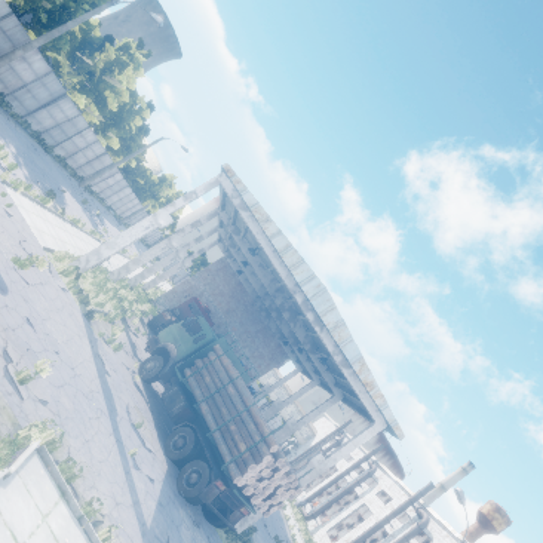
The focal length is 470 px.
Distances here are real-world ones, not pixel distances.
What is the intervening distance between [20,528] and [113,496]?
4.07m

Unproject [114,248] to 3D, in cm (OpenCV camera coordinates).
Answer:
(-696, -105, 2058)

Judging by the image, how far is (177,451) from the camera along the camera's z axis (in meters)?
17.3

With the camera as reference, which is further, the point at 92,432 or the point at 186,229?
the point at 186,229

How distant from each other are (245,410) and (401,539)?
3283cm

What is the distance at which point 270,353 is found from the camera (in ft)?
137

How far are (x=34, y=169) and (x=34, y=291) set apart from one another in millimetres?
14894

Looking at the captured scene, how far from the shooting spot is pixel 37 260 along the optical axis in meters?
14.7

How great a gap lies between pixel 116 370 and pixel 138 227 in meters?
6.51

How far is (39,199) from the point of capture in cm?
2233

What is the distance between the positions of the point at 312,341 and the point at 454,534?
24.4 metres

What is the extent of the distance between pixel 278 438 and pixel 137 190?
155 ft

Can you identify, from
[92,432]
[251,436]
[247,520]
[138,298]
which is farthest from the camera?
[138,298]

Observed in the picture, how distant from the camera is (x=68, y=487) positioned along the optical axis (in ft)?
30.7

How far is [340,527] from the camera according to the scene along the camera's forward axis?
53067 mm

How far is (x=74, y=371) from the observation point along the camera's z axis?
13.4 m

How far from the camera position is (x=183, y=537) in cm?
1401

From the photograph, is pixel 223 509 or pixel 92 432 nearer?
pixel 92 432

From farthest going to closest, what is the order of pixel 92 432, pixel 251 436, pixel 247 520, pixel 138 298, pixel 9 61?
pixel 138 298
pixel 9 61
pixel 247 520
pixel 251 436
pixel 92 432

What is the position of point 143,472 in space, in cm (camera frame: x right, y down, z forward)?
(-380, 584, 1398)

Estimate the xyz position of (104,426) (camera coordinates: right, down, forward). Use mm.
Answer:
(-4673, 4269, 13156)

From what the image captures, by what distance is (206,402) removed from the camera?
18.3m

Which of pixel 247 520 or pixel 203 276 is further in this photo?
pixel 203 276
